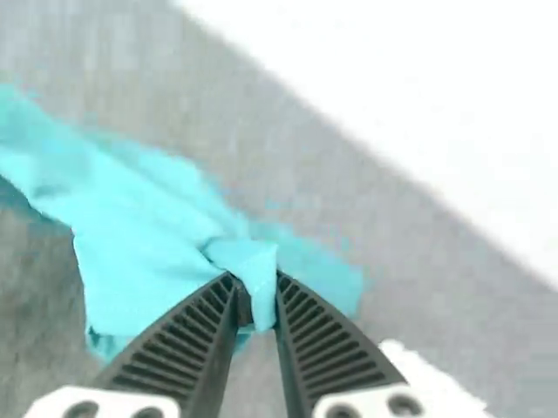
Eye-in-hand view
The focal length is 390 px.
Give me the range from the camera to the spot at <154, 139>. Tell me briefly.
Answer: That's 0.399 meters.
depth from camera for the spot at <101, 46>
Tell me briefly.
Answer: Roughly 0.421 meters from the viewpoint.
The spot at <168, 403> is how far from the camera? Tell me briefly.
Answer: About 0.073 meters from the camera.
